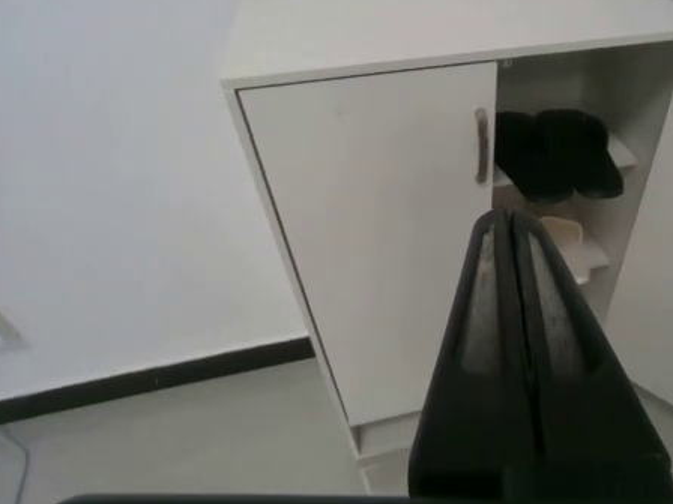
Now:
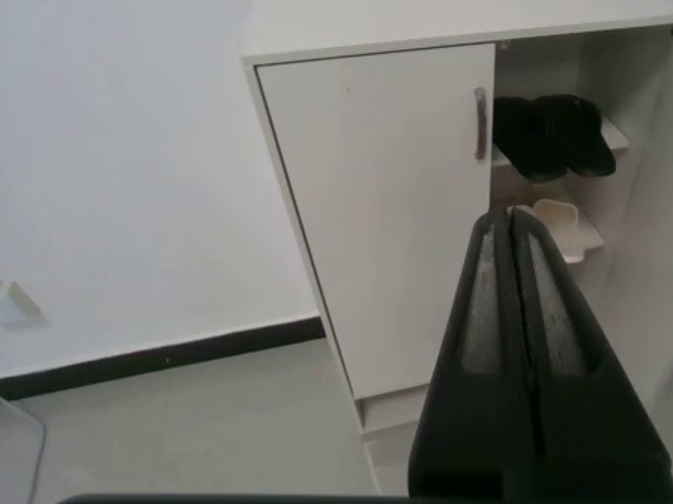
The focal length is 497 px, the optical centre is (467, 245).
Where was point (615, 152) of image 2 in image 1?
[622, 170]
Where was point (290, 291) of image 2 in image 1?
[279, 312]
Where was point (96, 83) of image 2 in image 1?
[75, 100]
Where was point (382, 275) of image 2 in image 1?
[377, 302]
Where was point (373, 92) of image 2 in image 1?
[365, 114]
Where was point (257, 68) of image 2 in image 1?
[238, 91]
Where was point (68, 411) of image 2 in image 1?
[52, 437]
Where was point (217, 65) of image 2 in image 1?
[202, 80]
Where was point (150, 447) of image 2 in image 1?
[138, 475]
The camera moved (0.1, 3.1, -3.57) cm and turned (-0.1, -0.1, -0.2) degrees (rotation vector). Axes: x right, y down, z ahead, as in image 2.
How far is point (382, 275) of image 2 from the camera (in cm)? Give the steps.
In image 1: (377, 302)
Lens distortion: small
With the camera's turn undone = (377, 302) rotated by (0.1, 0.1, 0.2) degrees = (378, 301)
Shift in y = 301 - 275 = 26 px
Pixels from centre = 301 - 245 = 56 px
Depth = (focal length × move down - pixels from centre × move ahead) / shift = (497 × 3.1 - 56 × (-3.57)) / 26 = (1540.7 - (-199.92)) / 26 = 1740.62 / 26 = 66.9 cm
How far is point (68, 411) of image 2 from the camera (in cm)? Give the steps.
In image 1: (52, 437)
Lens distortion: small
With the camera's turn undone = (52, 437) rotated by (0.1, 0.1, 0.2) degrees = (53, 434)
Shift in y = 434 - 411 = 23 px
Pixels from centre = 434 - 245 = 189 px
Depth = (focal length × move down - pixels from centre × move ahead) / shift = (497 × 3.1 - 189 × (-3.57)) / 23 = (1540.7 - (-674.73)) / 23 = 2215.43 / 23 = 96.3 cm
